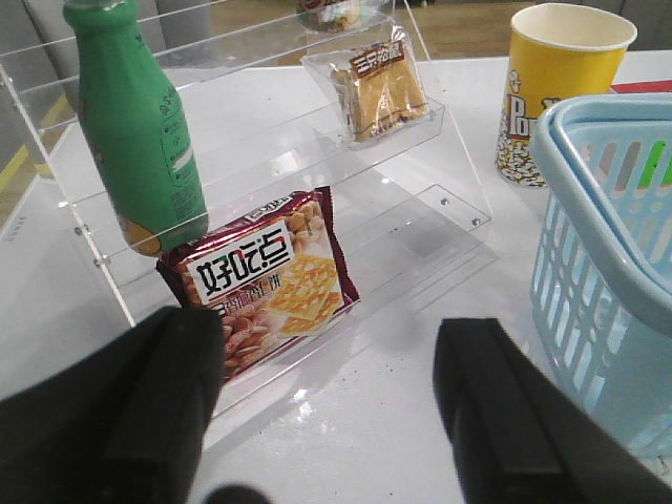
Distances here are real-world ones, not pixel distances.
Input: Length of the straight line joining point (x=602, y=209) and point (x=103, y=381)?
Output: About 28.9 centimetres.
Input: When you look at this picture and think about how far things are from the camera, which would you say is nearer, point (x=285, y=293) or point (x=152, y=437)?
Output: Point (x=152, y=437) sits closer.
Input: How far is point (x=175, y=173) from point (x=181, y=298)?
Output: Just about 8.8 centimetres.
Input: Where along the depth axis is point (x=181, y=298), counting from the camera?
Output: Looks like 36.8 centimetres.
